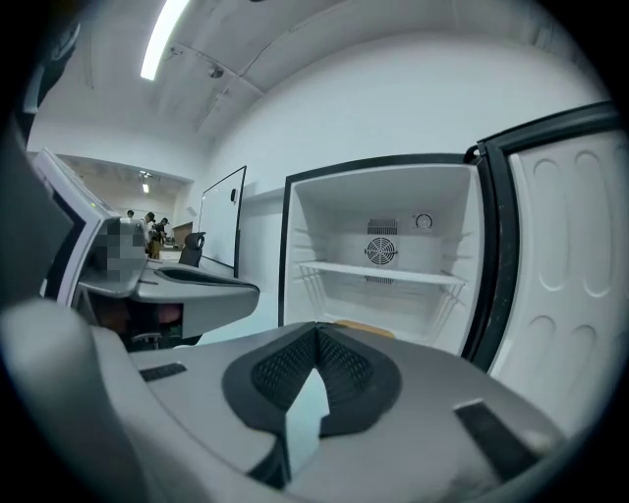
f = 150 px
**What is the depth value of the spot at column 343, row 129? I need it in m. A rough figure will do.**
0.83 m.

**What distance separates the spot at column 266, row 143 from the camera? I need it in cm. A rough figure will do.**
The depth is 126 cm.

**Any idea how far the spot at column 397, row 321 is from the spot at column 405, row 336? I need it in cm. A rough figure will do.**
approx 5 cm

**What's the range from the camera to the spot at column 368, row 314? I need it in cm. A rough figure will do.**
44 cm.

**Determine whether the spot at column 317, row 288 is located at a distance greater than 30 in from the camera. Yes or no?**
no

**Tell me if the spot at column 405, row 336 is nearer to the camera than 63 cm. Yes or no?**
yes

